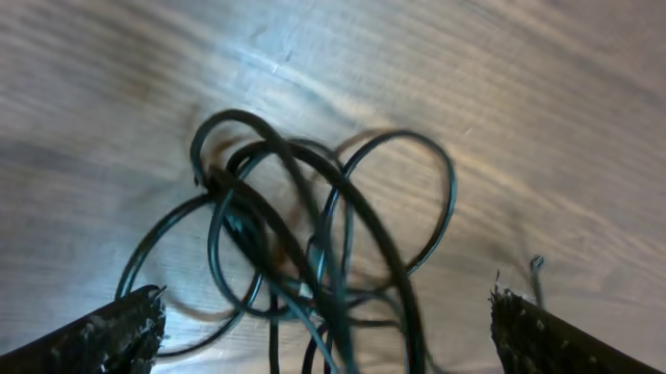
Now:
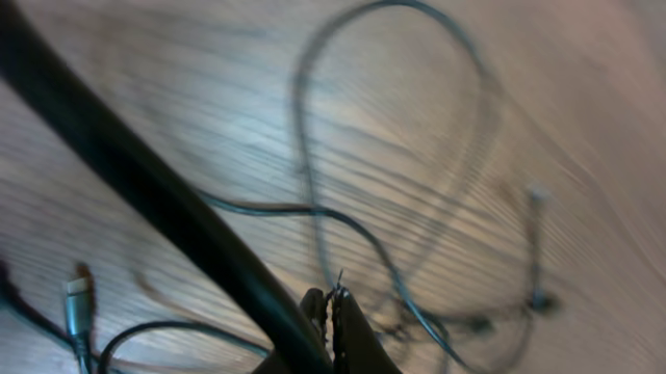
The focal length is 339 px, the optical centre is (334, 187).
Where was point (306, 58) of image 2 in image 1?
out of view
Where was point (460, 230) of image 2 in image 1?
[529, 26]
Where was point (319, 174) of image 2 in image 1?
out of view
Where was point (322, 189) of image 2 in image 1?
out of view
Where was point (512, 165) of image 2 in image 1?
out of view
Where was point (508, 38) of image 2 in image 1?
out of view
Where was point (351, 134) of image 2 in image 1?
out of view
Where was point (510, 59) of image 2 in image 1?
out of view
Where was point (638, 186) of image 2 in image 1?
out of view
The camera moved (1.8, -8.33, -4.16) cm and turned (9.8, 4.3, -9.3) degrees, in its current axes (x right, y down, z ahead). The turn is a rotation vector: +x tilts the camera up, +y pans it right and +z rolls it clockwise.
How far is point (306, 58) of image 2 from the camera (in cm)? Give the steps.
Match in image 1: out of view, so can't triangulate
Depth by eye ~ 20.7 cm
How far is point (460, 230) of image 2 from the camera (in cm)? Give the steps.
Match in image 1: (529, 26)
Lens distortion: small
Corrected for the turn = (529, 26) rotated by (-9.8, -4.3, 9.3) degrees = (504, 125)
Parallax in y = 125 - 230 = -105 px
Pixels from centre = 125 - 187 = -62 px
Depth = (focal length * move down - pixels from centre * move ahead) / parallax = (339 * (-8.33) - (-62) * (-4.16)) / (-105) = (-2823.87 - 257.92) / (-105) = -3081.79 / (-105) = 29.4 cm
